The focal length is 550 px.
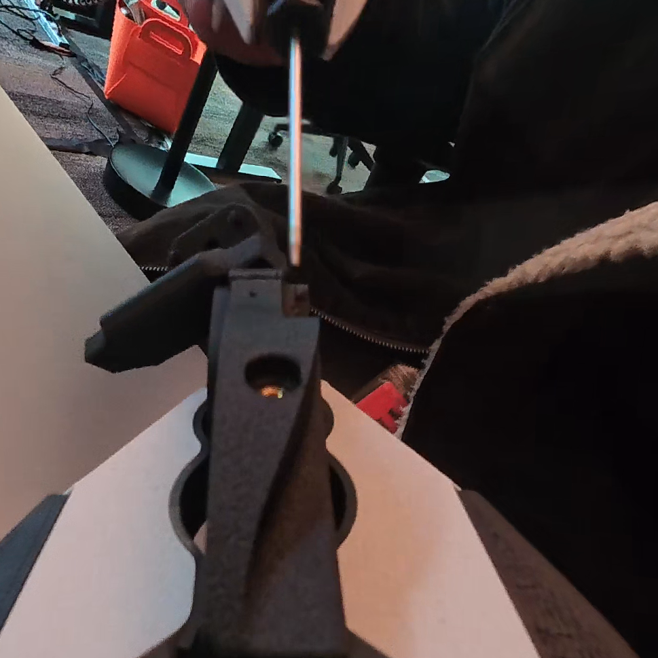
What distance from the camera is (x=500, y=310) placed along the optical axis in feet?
1.027

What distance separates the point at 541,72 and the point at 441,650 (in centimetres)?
36.9

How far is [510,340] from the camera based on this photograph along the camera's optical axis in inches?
12.31

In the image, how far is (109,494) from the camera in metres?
0.086

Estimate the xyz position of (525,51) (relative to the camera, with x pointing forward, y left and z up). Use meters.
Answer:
(0.374, -0.110, 0.154)

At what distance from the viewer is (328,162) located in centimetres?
306.3

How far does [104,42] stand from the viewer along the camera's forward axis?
2.668m

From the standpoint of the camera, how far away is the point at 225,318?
0.330 ft

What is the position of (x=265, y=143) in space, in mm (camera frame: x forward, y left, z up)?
(2841, 335, 846)

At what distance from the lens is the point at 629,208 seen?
1.079 ft

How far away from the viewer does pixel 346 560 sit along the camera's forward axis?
0.250 ft

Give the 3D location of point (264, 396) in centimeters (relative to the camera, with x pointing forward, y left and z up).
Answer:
(8.6, 1.1, -1.1)

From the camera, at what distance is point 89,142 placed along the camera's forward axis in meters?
1.894
